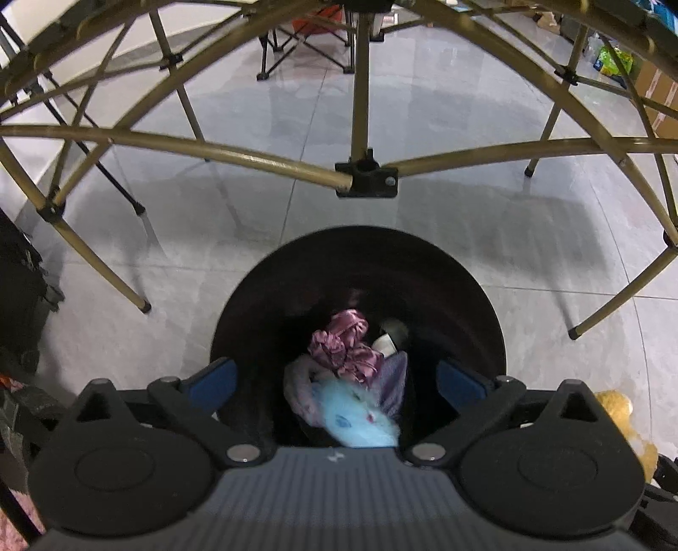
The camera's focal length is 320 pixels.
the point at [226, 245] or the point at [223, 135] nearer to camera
the point at [226, 245]
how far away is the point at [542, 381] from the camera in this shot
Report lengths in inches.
approx. 17.5 inches
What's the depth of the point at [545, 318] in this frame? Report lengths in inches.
approx. 19.5 inches
